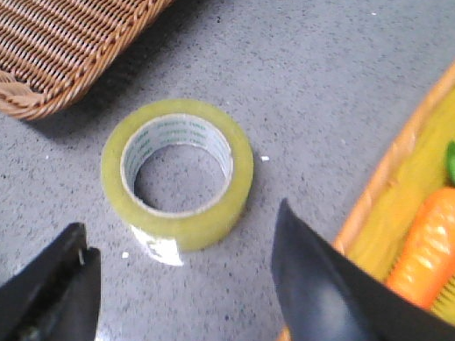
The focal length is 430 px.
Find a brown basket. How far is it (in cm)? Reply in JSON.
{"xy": [24, 15], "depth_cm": 43.0}
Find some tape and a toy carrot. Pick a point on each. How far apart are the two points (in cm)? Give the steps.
Tape: pixel (174, 121), depth ≈ 33.6 cm
Toy carrot: pixel (427, 263), depth ≈ 27.9 cm
Offset across the image ≈ 18.7 cm
Depth offset = 33.6 − 27.9 = 5.7 cm
Distance = √(offset across the image² + depth offset²) = √(18.7² + 5.7²) = 19.5 cm
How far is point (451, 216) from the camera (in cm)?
28.6
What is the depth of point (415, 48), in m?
0.40
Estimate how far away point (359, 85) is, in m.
0.39
